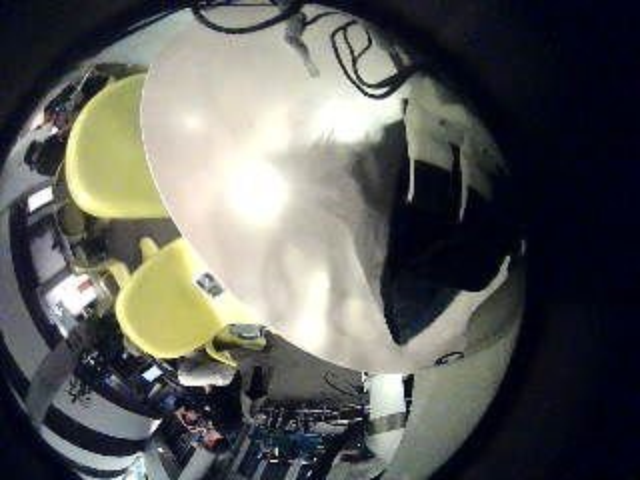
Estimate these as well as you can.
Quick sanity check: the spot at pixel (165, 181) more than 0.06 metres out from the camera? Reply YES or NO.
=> YES
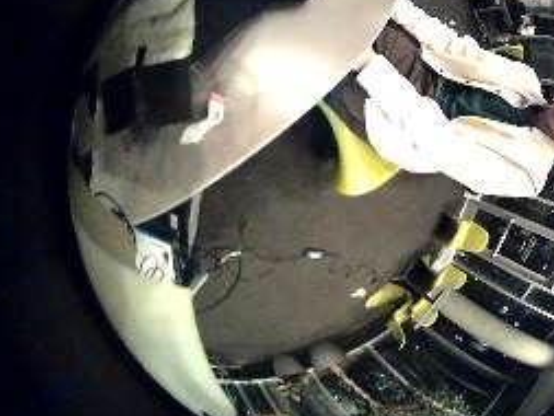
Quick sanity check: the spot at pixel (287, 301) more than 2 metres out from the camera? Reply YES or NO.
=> NO
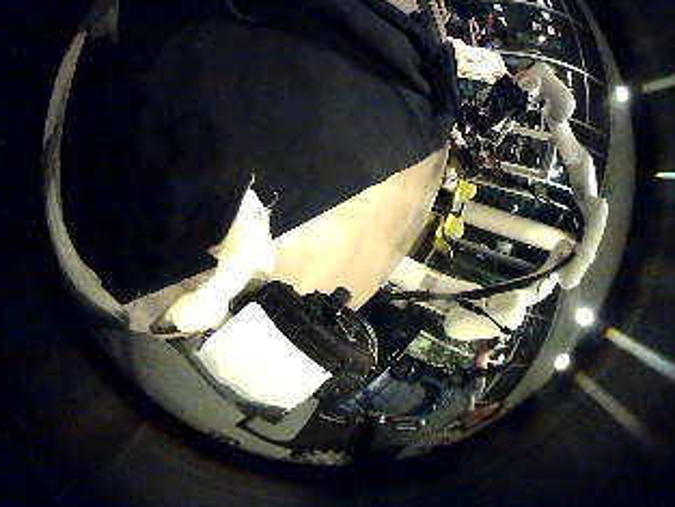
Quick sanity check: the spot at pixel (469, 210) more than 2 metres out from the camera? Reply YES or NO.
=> YES
